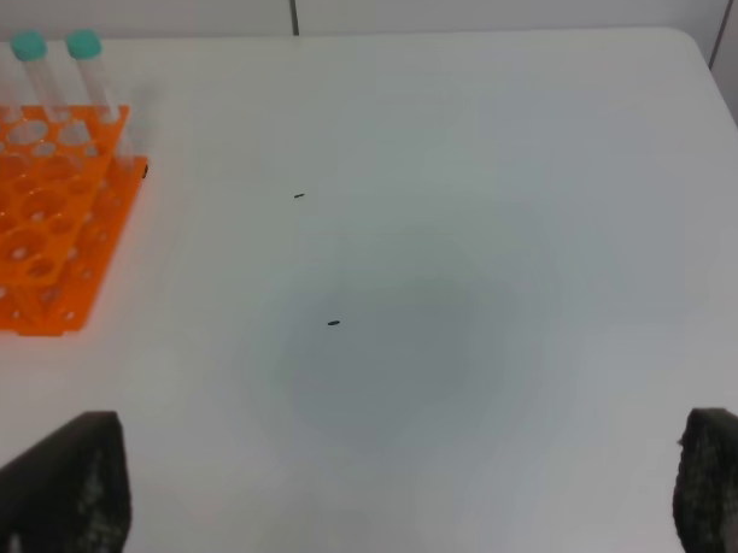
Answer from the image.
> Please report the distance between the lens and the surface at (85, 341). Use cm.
46.6 centimetres
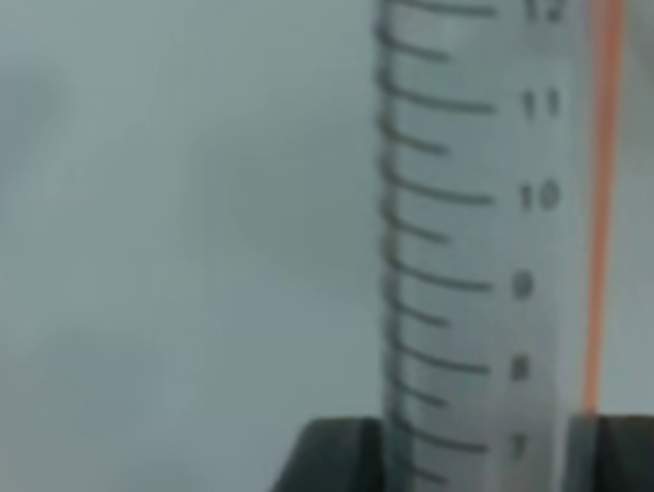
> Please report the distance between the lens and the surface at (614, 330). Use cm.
29.5 centimetres
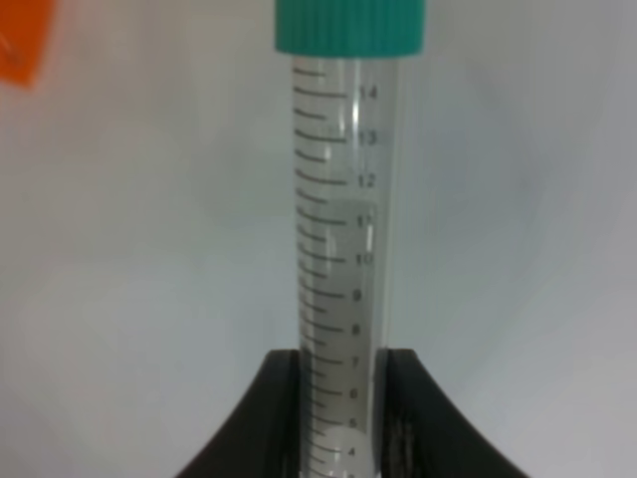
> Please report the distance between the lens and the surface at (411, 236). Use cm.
29.3 centimetres
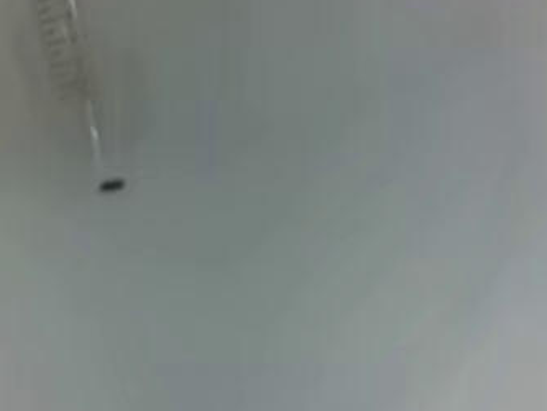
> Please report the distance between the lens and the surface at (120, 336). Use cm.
30.9 centimetres
